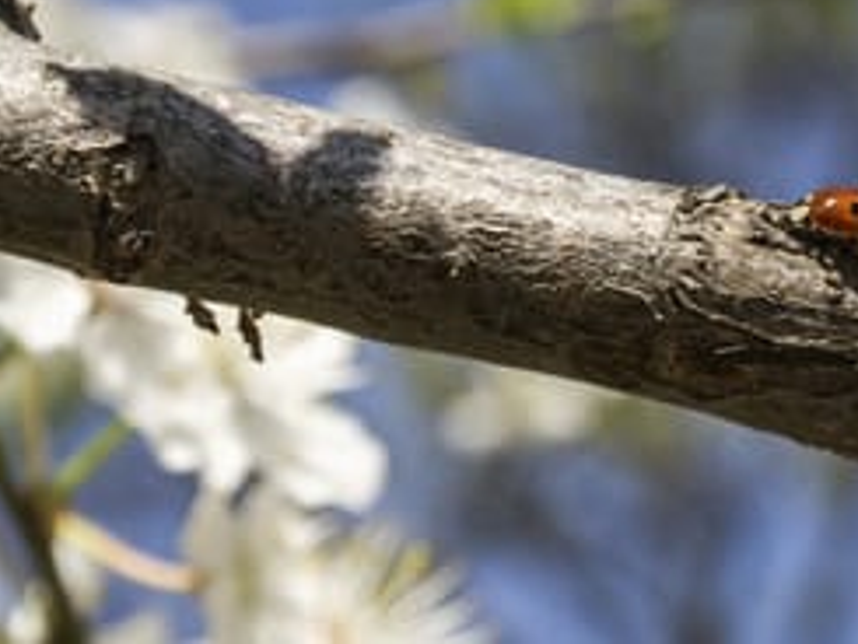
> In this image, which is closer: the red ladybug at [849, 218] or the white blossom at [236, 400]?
the red ladybug
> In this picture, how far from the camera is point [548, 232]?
166 mm
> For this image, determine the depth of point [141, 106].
165 mm
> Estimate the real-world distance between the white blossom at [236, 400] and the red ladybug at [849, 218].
83 mm
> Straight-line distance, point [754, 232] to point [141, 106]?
31 mm
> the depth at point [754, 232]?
169 mm
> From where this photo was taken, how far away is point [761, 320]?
167 mm
